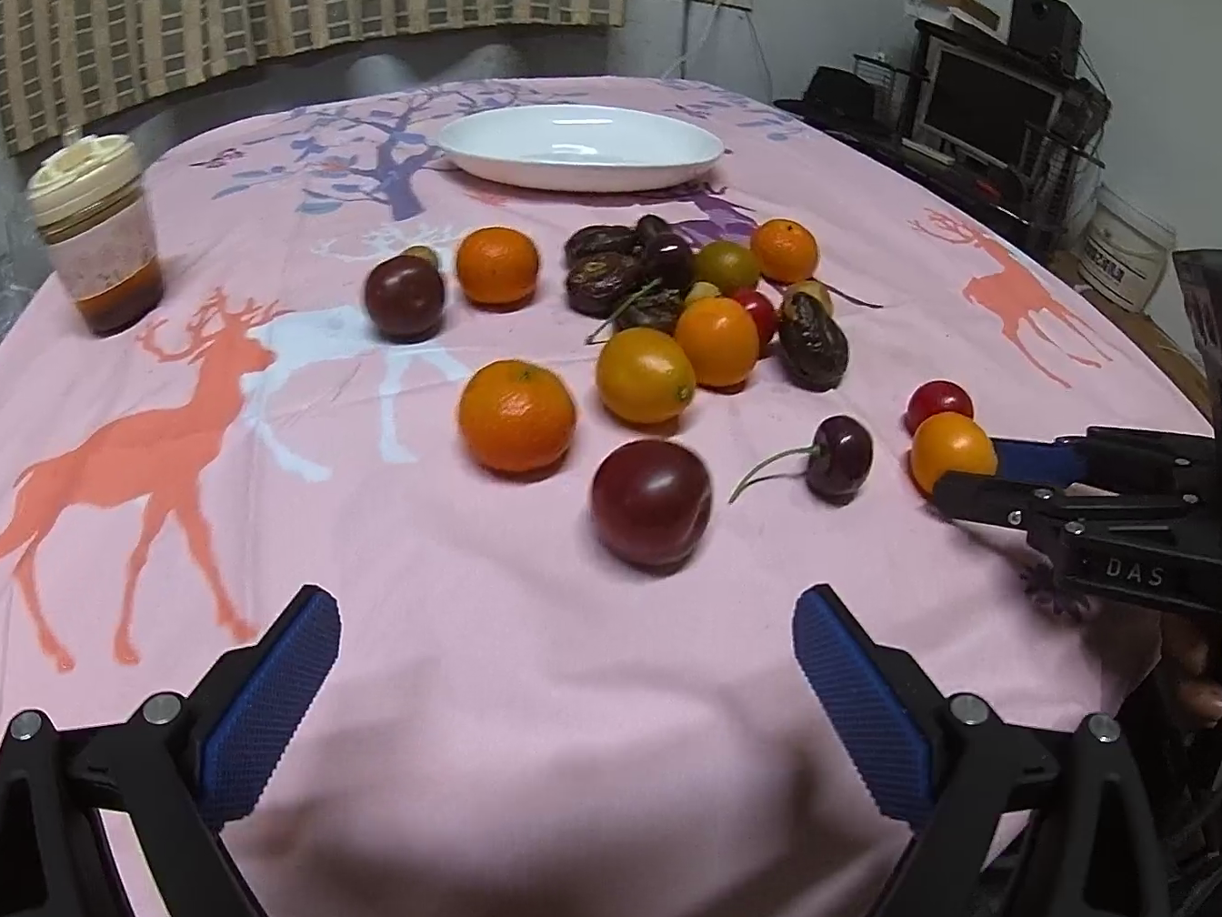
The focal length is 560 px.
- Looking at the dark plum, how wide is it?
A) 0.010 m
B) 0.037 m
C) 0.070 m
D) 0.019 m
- B
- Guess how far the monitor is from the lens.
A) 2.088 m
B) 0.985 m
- B
